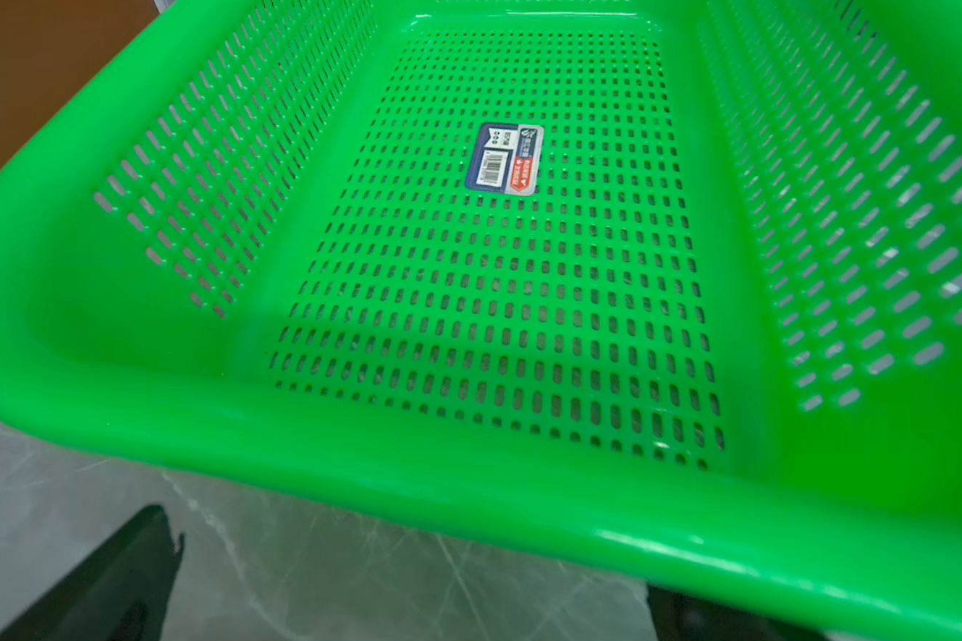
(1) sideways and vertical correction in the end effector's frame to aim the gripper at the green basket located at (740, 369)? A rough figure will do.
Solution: Go 0.12 metres right and 0.03 metres down.
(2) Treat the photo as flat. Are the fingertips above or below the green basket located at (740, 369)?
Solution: The fingertips appear below the green basket located at (740, 369) in the photo.
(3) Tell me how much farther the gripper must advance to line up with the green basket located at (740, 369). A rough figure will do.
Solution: Approx. 0.08 metres.
